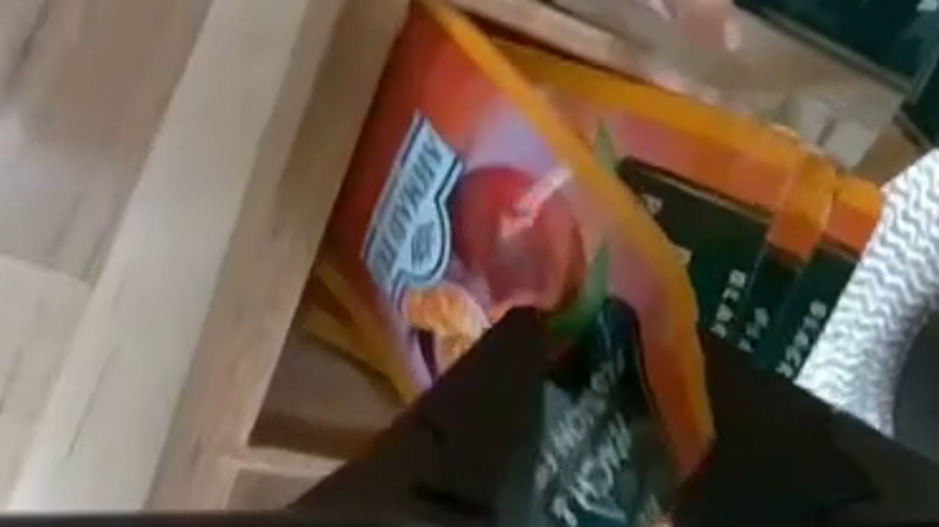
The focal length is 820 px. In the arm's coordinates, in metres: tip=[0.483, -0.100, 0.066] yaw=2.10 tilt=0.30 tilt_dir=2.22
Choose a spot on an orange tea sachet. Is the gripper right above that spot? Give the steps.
Orange tea sachet: at (490, 250)
Going straight down, the gripper lands at: (484, 189)
Offset right in the image: about -0.016 m
Offset up in the image: about 0.015 m (measured in the arm's xy plane; from this camera angle, the point appears below the landing spot)
Image right, in the arm's axes = (cos(yaw), sin(yaw)) = (cos(2.10), sin(2.10)) = (-0.505, 0.863)
Image up, in the arm's axes = (-sin(yaw), cos(yaw)) = (-0.863, -0.505)
Move = offset right * image right + offset up * image up = -0.016 * (-0.505, 0.863) + 0.015 * (-0.863, -0.505) = (-0.005, -0.021) m
Goal = tip + move = (0.483, -0.100) + (-0.005, -0.021) = (0.478, -0.121) m
Distance to move = sqrt((-0.005)^2 + (-0.021)^2) = 0.022 m
Lined up (within 0.02 m)? 0.022 >= 0.02, so no
